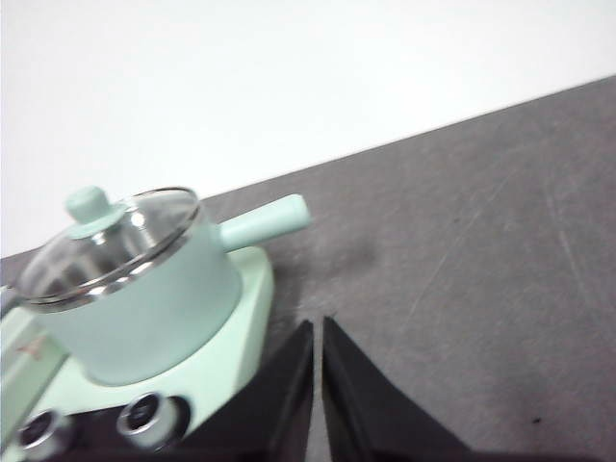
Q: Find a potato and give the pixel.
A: The camera can't see the potato from here.
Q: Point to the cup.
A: I can't see the cup here.
